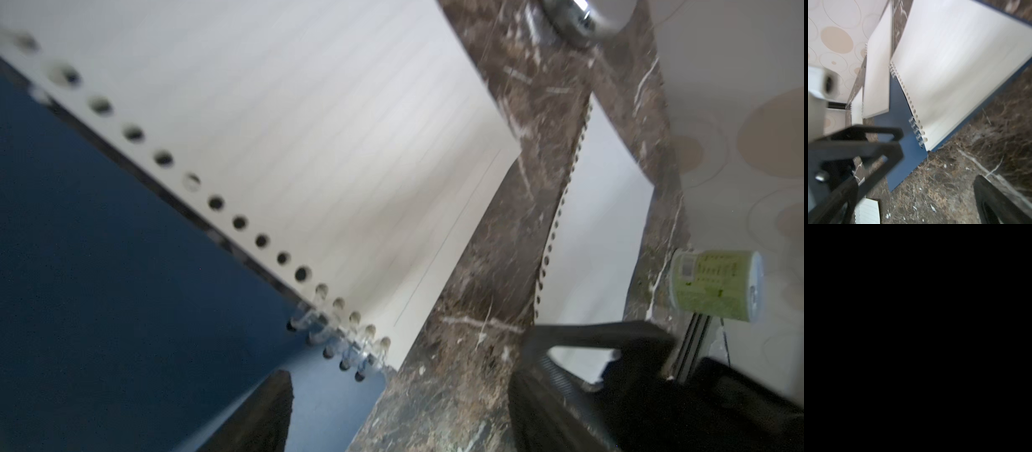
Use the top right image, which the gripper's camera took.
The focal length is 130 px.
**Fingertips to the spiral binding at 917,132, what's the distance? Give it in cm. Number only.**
10.1

